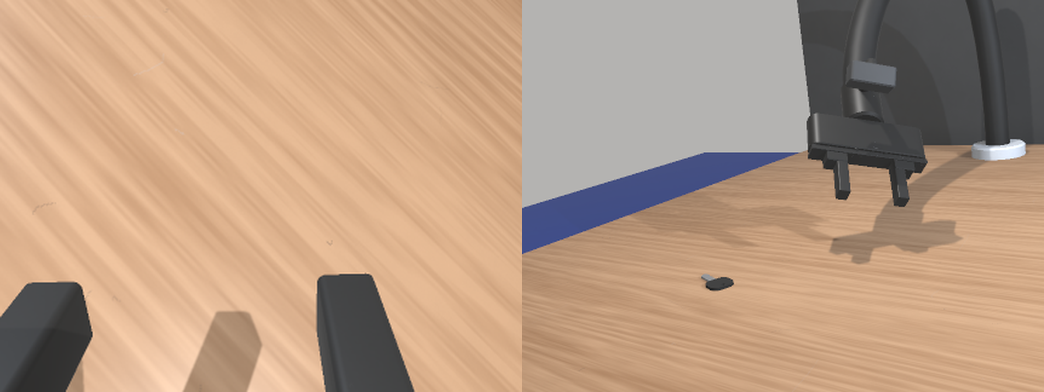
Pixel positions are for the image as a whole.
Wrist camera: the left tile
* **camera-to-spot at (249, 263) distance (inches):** 7
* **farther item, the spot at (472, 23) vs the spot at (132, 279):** spot at (472, 23)
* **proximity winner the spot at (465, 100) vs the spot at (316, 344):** spot at (316, 344)
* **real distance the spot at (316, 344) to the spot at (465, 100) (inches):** 6
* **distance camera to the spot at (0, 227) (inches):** 7
